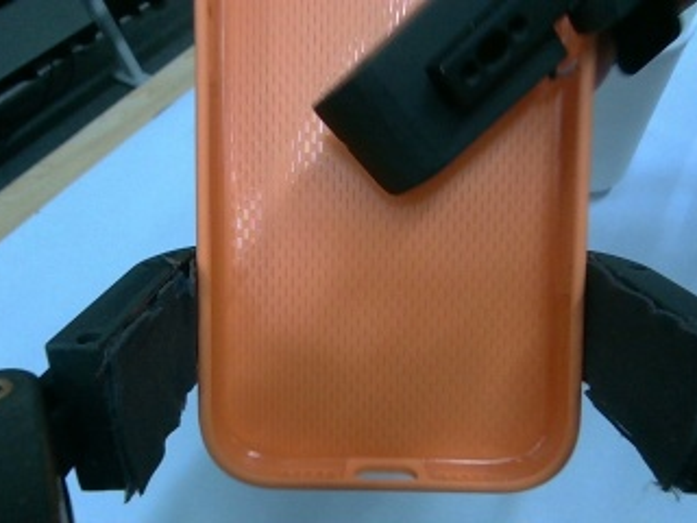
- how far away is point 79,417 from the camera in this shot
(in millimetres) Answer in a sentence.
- Measured from the camera, point 79,417 is 62 mm away.
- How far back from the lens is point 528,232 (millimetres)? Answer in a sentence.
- Point 528,232 is at a depth of 96 mm.
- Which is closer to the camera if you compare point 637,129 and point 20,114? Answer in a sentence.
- For point 637,129 versus point 20,114, closer to the camera is point 637,129.
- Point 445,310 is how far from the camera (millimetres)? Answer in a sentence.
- Seen from the camera, point 445,310 lies at a depth of 96 mm.
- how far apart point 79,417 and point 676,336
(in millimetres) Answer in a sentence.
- In the real scene, point 79,417 and point 676,336 are separated by 84 mm, point to point.
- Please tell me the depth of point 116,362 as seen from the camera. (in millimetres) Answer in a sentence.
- The image puts point 116,362 at a depth of 63 mm.
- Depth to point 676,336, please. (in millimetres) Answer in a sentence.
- Point 676,336 lies at roughly 68 mm from the camera.
